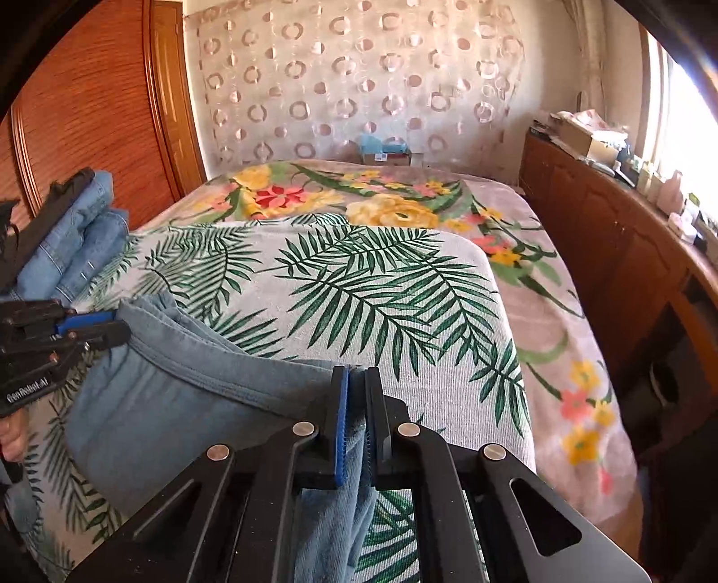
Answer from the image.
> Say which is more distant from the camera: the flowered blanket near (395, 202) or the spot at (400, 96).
spot at (400, 96)
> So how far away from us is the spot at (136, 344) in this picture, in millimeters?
147
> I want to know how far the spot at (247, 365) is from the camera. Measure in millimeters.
143
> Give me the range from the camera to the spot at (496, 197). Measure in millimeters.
944
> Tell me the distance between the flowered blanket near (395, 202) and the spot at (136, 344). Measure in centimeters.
88.7
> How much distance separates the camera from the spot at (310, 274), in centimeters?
23.7
